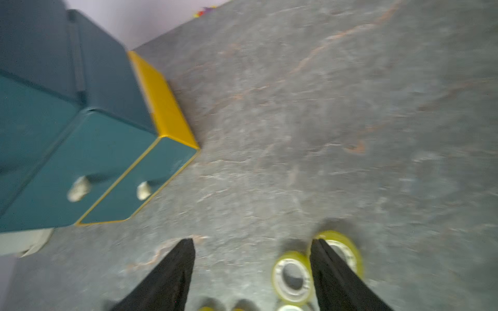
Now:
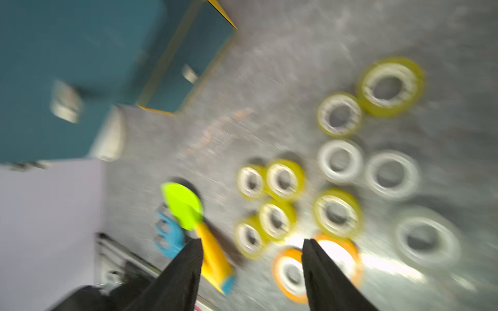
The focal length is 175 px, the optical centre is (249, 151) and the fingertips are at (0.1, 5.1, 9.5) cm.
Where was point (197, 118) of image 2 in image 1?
[149, 231]
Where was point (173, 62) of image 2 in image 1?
[123, 181]
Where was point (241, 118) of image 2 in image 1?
[196, 245]
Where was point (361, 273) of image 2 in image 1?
out of view
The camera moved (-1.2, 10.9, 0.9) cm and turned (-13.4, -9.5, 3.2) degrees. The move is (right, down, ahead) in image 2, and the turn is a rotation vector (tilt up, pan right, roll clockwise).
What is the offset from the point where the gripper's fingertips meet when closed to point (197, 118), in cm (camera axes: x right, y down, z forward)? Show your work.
Match in image 1: (149, 231)
Lens distortion: small, but non-square pixels can throw off triangulation
Depth by eye ≈ 30.9 cm
Right of the camera ≈ -9.2 cm
Down from the camera ≈ -5.5 cm
From the fingertips = (right, down, depth) - fingertips = (-9.2, -5.5, 30.9) - (0.1, 5.1, 9.5) = (-9.3, -10.6, 21.4) cm
If I closed now, would that point be between the fingertips? no
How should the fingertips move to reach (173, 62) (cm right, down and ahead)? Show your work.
Match in image 1: (123, 181)
Lens distortion: small, but non-square pixels can throw off triangulation
Depth by eye ≈ 25.4 cm
Right of the camera ≈ -11.0 cm
Down from the camera ≈ -12.0 cm
From the fingertips = (right, down, depth) - fingertips = (-11.0, -12.0, 25.4) - (0.1, 5.1, 9.5) = (-11.1, -17.1, 15.9) cm
If I closed now, would that point be between the fingertips? no
